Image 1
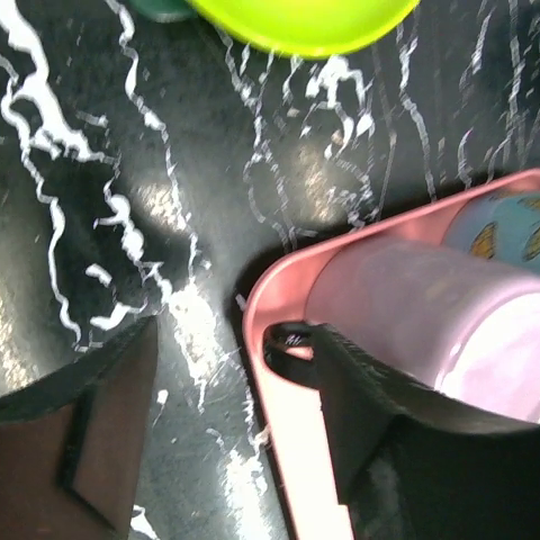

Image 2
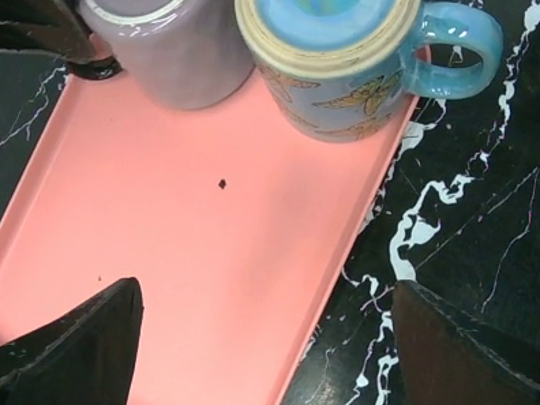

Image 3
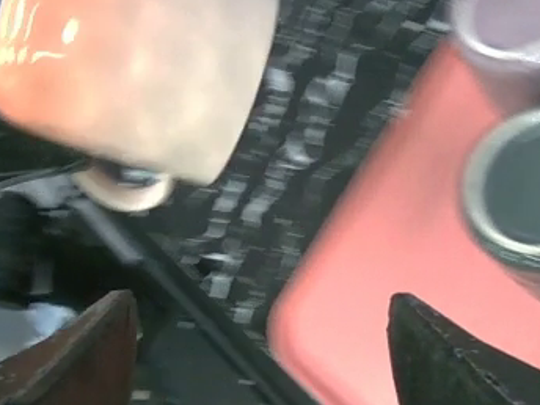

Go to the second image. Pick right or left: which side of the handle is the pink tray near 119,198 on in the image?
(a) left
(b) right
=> a
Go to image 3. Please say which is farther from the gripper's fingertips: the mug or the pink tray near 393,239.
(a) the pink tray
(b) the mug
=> a
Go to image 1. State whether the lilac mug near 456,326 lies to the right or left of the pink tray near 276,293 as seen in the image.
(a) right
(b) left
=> a
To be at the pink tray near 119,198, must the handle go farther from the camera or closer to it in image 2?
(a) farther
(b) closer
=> a
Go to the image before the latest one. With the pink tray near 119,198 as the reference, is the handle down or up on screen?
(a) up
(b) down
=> a
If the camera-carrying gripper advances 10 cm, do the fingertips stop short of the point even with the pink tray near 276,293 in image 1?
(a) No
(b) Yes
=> a
